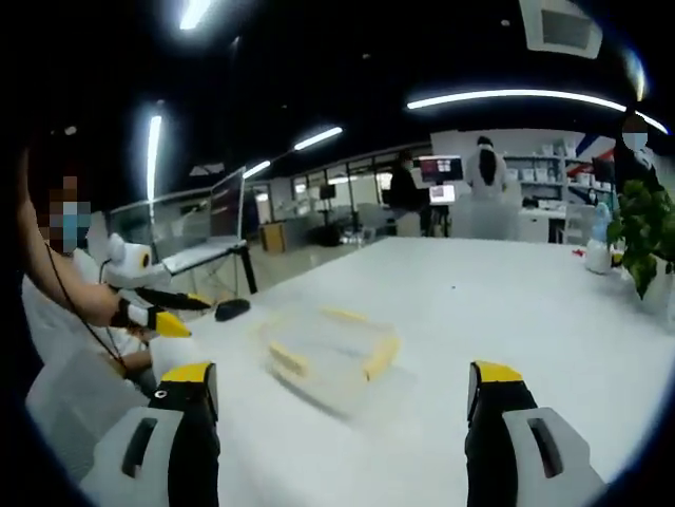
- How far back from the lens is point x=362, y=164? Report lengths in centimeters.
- 510.2 cm.
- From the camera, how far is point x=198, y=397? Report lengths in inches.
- 2.4 in.
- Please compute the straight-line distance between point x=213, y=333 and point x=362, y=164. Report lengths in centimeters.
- 537.4 cm.
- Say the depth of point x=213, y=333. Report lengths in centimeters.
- 41.9 cm.
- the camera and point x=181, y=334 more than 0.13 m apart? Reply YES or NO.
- YES.
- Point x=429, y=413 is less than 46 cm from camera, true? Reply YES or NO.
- YES.
